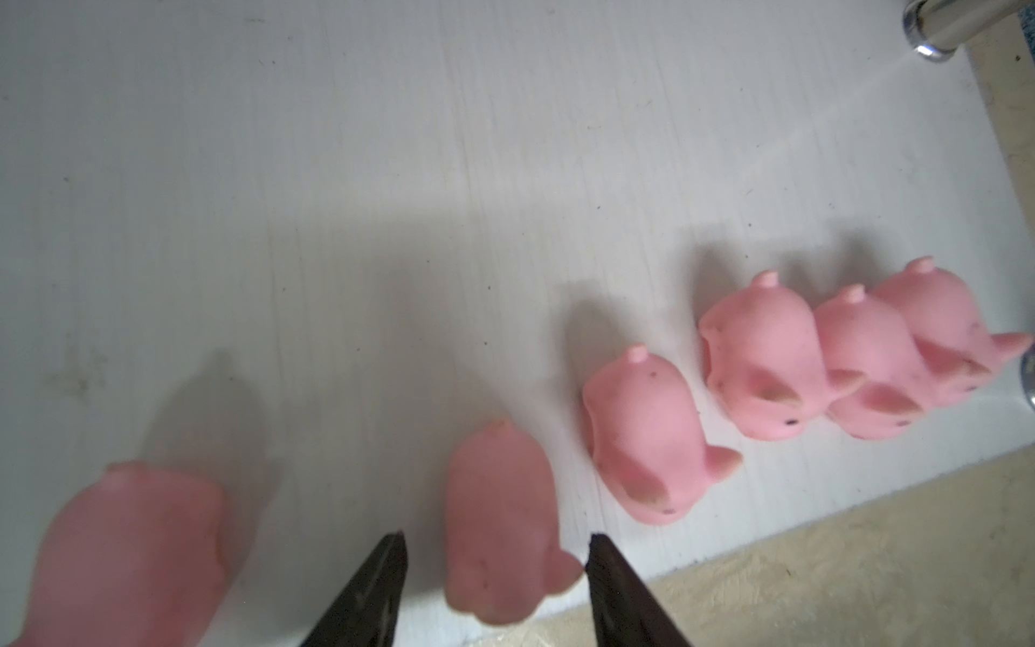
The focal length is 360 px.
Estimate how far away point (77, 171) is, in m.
0.102
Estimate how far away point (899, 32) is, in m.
0.170
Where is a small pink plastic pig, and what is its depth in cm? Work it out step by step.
Position in the image: (655, 461)
Edge pixels: (600, 473), (694, 403)
Size in pixels = √((694 − 600)² + (473 − 403)²) = 117 px
Physical size ≈ 3.2 cm
Distance from the camera = focal length × physical size ÷ size in pixels = 360 × 3.2 ÷ 117 = 9.8 cm
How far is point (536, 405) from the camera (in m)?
0.116
